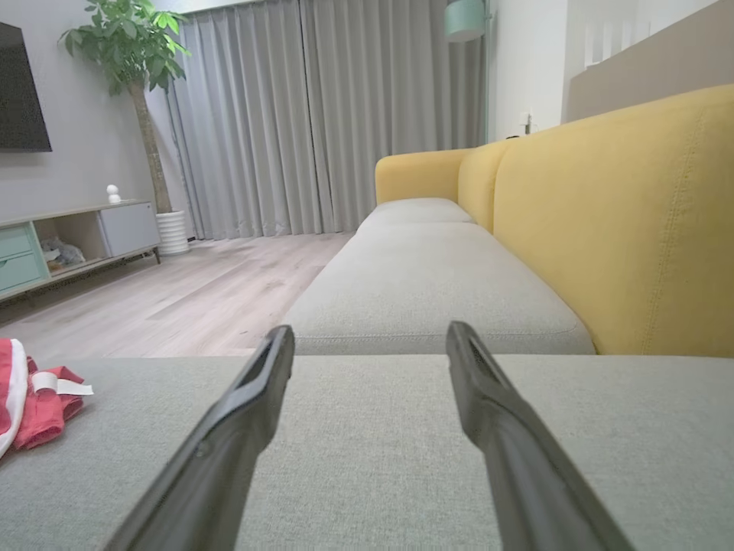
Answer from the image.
Q: Find the distance between the point at (733,188) and the camera.
A: Maybe 45.7 cm.
Q: Say which is nearer to the lens: the point at (691,497) or the point at (406,105).
A: I'd say the point at (691,497).
Q: depth from camera for the point at (150,284)
A: 243.1 cm, roughly.
